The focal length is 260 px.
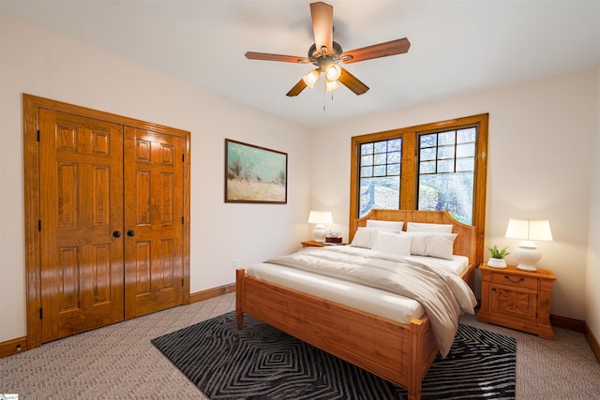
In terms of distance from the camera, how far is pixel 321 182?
505 cm

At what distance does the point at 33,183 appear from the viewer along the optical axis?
225 cm

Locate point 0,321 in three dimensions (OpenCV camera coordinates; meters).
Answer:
(-2.40, 0.98, 2.12)

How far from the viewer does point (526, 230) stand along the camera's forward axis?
2.81m

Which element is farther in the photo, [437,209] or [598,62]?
[437,209]

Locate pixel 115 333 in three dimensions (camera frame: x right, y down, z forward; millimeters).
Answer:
(-1793, 1296, 2574)

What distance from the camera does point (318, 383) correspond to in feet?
6.27

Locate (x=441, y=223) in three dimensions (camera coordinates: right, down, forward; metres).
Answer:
(1.95, 0.32, 3.65)

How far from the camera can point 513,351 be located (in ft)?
7.72

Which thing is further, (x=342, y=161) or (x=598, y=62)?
(x=342, y=161)

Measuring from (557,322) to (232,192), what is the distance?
4.15 meters

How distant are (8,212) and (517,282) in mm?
4736

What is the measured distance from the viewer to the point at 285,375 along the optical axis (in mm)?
2006

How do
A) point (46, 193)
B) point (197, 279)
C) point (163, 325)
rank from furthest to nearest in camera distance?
point (197, 279), point (163, 325), point (46, 193)

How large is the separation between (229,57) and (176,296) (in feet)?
9.20

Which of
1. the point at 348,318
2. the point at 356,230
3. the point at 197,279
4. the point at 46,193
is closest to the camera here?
the point at 348,318

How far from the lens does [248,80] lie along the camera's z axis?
10.4ft

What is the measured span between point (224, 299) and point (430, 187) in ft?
10.9

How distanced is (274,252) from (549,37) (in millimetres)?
4106

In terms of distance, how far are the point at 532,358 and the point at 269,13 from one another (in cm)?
358

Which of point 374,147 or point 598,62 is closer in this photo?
point 598,62

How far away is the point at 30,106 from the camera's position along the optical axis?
2.23 m

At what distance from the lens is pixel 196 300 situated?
11.2 feet
